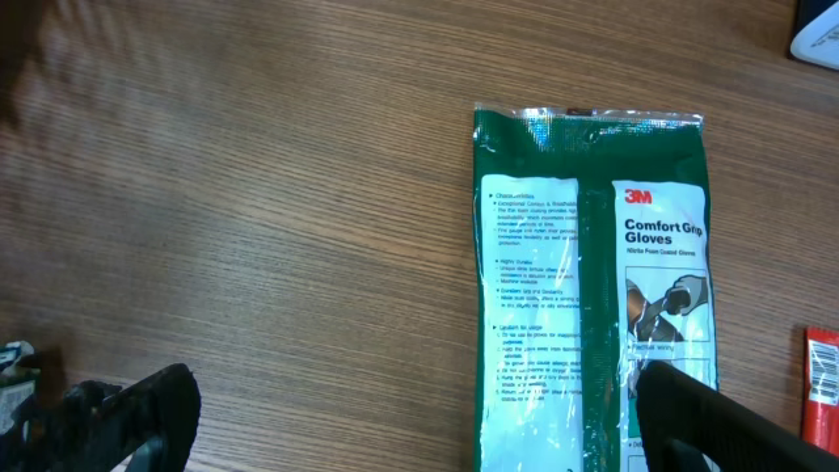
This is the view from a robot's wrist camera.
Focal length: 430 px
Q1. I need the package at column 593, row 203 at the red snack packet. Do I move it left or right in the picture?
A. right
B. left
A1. A

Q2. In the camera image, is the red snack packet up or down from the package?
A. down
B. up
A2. A

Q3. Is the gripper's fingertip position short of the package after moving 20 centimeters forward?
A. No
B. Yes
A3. A

